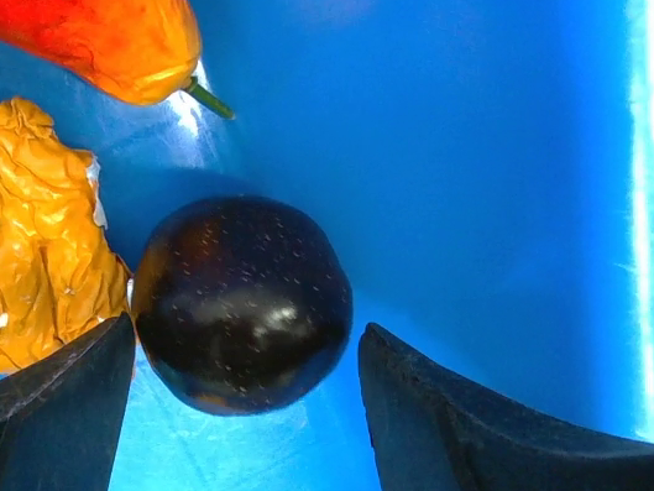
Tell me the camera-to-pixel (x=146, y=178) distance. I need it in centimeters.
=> 16.6 cm
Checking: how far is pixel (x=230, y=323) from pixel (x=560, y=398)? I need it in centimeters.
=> 7.2 cm
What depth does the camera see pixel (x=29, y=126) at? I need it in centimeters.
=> 12.9 cm
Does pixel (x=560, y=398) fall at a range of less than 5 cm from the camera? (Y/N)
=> N
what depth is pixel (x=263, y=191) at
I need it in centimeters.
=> 17.9 cm
